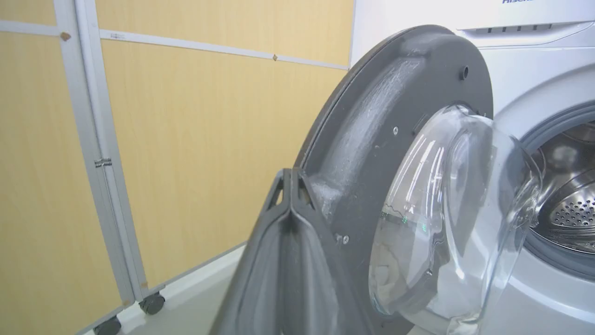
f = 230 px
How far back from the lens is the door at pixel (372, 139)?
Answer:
18.6 cm
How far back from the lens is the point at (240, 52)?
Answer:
70.8 cm
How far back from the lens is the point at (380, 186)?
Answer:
20.0 cm
